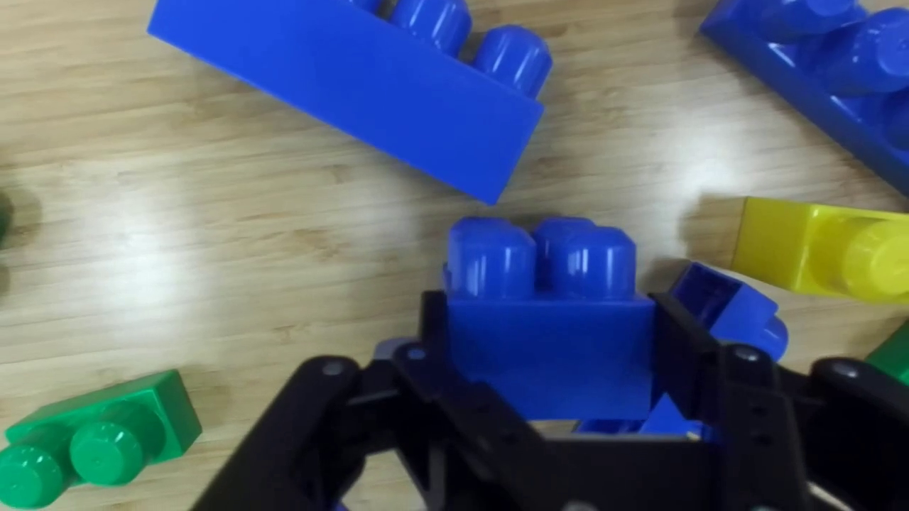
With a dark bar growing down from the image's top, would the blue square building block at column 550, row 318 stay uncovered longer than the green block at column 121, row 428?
no
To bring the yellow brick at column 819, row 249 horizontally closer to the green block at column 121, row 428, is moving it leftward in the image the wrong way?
no
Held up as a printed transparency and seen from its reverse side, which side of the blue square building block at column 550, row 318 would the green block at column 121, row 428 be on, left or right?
right
